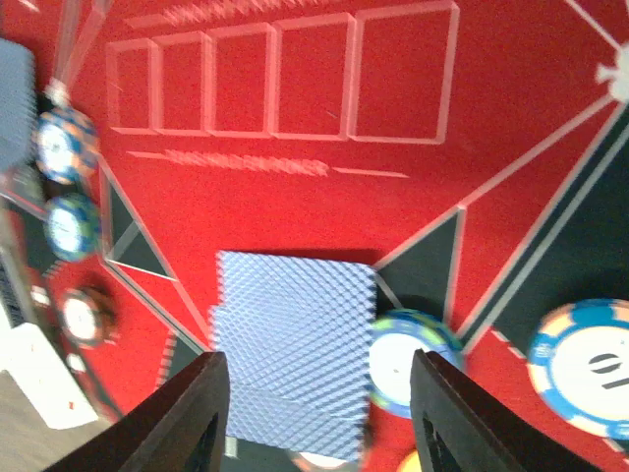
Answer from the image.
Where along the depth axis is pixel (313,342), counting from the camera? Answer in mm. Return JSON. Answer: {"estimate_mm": 169}
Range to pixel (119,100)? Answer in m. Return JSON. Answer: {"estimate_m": 0.215}
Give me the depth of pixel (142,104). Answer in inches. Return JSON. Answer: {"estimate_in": 8.1}
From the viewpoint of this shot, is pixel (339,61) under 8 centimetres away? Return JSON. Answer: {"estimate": false}
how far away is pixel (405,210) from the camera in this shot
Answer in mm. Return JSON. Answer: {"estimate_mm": 144}
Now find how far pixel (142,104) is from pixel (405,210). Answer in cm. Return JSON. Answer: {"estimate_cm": 15.5}
